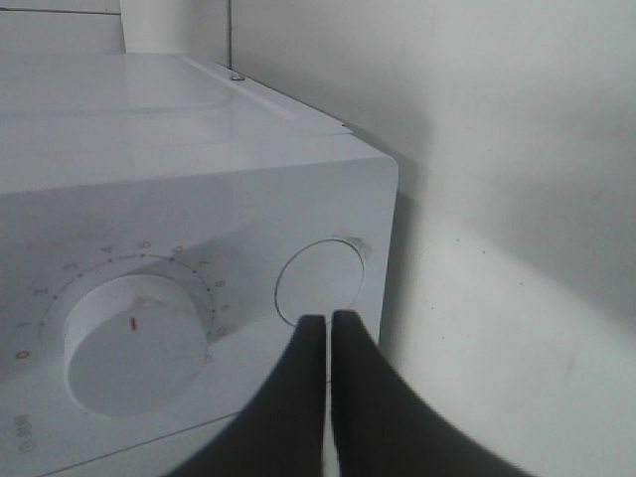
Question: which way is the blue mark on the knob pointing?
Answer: The mark on the knob is red, not blue.

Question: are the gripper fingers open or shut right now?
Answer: Nearly shut, just a thin gap

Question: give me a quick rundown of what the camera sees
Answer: A white box-shaped device with a big dial knob and a flat round button on its front sits on a plain pale surface. Dark gripper fingers reach in from the bottom of the frame, near the button.

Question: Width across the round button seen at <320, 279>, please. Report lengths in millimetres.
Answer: 34 millimeters

